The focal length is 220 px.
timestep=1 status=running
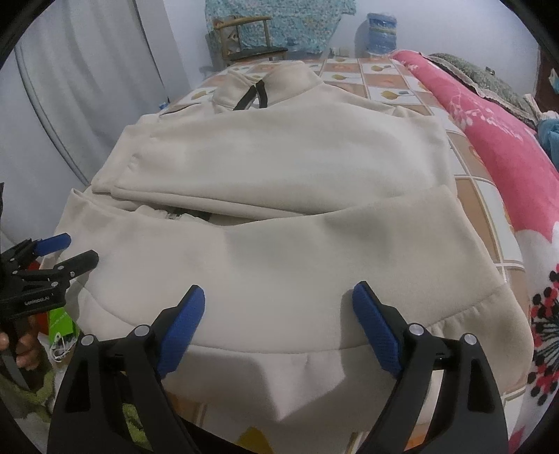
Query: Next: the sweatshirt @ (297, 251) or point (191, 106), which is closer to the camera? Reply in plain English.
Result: The sweatshirt @ (297, 251), it seems.
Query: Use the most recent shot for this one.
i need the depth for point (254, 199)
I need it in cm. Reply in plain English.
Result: The depth is 15.0 cm.
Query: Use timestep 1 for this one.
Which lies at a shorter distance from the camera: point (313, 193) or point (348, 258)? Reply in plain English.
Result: Point (348, 258) is in front.
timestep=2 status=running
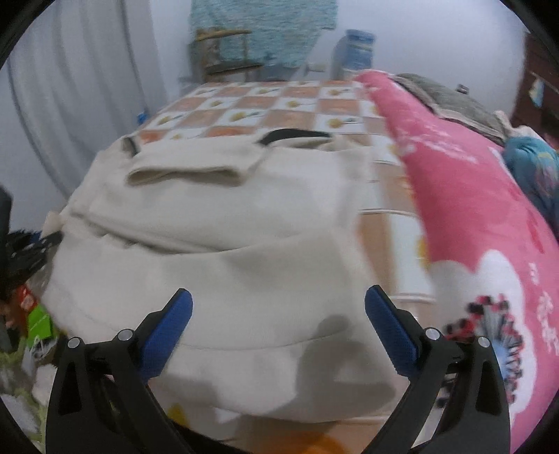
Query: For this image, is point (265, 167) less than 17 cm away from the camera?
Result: No
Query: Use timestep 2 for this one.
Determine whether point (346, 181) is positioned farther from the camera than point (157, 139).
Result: No
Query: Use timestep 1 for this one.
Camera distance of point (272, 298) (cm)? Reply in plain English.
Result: Estimated at 12.2 cm.
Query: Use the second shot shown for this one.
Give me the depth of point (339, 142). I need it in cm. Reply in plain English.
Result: I'd estimate 28.3 cm.
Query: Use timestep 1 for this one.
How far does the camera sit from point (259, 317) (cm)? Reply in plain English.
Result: Its depth is about 11.7 cm.
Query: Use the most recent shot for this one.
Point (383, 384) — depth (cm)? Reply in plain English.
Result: Roughly 10.9 cm.
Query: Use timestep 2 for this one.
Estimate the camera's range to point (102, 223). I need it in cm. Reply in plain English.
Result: Somewhere near 21.2 cm.
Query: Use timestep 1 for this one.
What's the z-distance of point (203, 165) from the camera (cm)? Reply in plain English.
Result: The depth is 20.0 cm.
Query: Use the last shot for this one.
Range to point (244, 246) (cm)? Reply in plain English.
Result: Around 17.7 cm.
